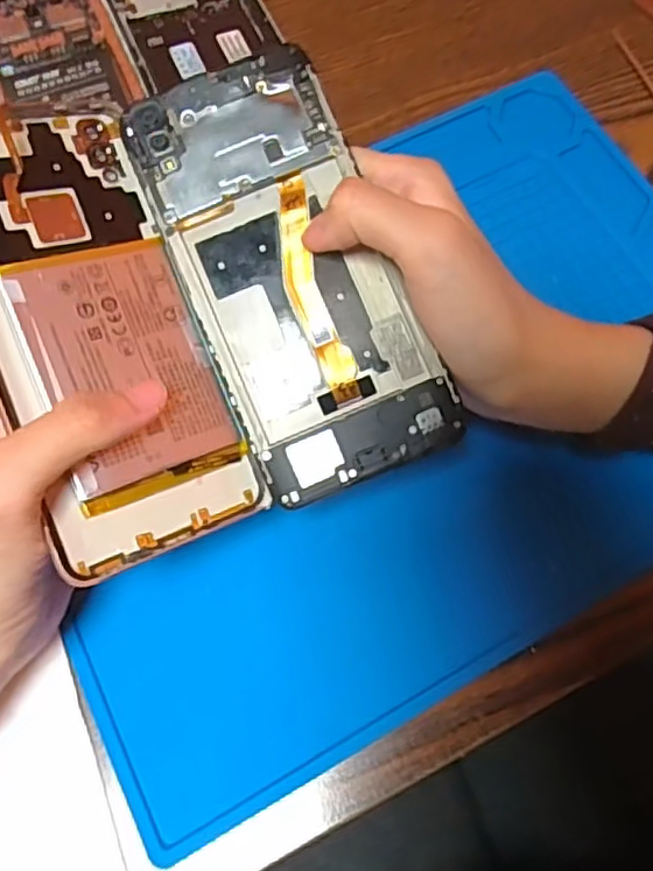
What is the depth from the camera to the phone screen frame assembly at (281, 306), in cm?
24.8
